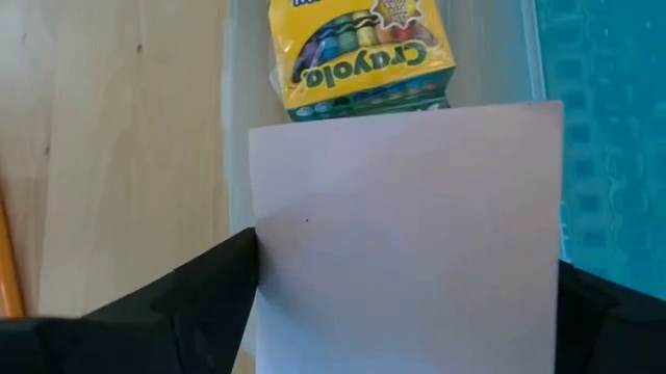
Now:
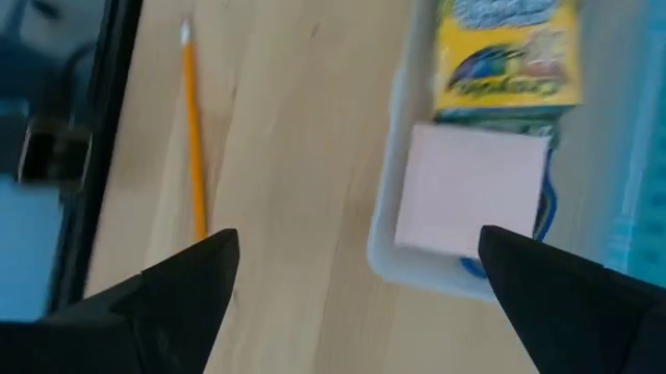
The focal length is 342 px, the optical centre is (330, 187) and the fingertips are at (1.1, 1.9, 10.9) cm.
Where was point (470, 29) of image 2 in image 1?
[305, 2]
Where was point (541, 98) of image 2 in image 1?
[409, 68]
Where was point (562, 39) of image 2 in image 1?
out of view
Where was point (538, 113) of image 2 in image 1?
[416, 90]
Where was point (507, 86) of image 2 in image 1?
[364, 63]
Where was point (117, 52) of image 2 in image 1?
out of view
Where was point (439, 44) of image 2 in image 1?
[272, 29]
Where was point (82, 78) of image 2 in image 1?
out of view
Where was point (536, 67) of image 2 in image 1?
[393, 31]
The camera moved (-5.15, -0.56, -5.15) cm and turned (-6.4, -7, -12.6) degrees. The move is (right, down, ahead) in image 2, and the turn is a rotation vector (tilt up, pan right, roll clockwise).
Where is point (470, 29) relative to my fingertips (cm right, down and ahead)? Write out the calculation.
Same point in image 1: (305, 2)
Lens distortion: small
Corrected for the turn = (305, 2) rotated by (6.4, 7, 12.6) degrees = (395, -48)
Shift in y = -48 - 29 = -77 px
Pixels from centre = -48 - 187 = -235 px
Depth = (focal length * move down - pixels from centre * move ahead) / shift = (342 * (-0.56) - (-235) * (-5.15)) / (-77) = (-191.52 - 1210.25) / (-77) = -1401.77 / (-77) = 18.2 cm
Right of the camera ~ 7.6 cm
Down from the camera ~ -8.5 cm
From the fingertips = (right, down, depth) - fingertips = (7.6, -8.5, 18.2) - (1.1, 1.9, 10.9) = (6.5, -10.4, 7.3) cm
Would the fingertips close on that exact spot? no
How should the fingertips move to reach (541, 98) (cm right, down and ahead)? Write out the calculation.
Same point in image 1: (409, 68)
Lens distortion: small
Corrected for the turn = (409, 68) rotated by (6.4, 7, 12.6) degrees = (490, 44)
Shift in y = 44 - 98 = -54 px
Pixels from centre = 44 - 187 = -143 px
Depth = (focal length * move down - pixels from centre * move ahead) / shift = (342 * (-0.56) - (-143) * (-5.15)) / (-54) = (-191.52 - 736.45) / (-54) = -927.97 / (-54) = 17.2 cm
Right of the camera ~ 10.8 cm
Down from the camera ~ -4.6 cm
From the fingertips = (right, down, depth) - fingertips = (10.8, -4.6, 17.2) - (1.1, 1.9, 10.9) = (9.7, -6.5, 6.3) cm
Would the fingertips close on that exact spot? no
